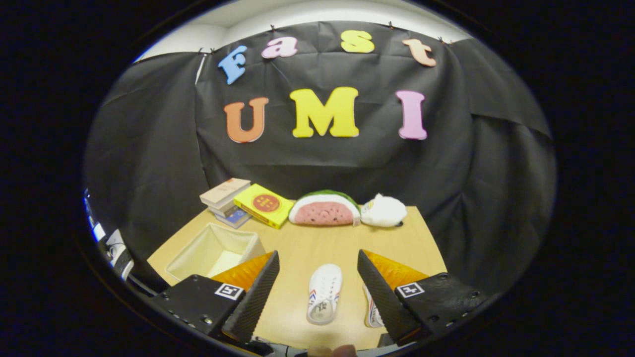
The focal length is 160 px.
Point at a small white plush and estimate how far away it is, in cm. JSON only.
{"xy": [384, 212], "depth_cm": 59.0}
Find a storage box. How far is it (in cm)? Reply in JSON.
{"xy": [221, 247], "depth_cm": 43.7}
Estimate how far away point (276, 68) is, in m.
0.682
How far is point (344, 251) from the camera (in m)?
0.497
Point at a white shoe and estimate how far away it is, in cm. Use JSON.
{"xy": [325, 283], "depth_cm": 33.5}
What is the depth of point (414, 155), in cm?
75.9
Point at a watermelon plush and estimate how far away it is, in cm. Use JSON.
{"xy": [325, 207], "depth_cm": 63.6}
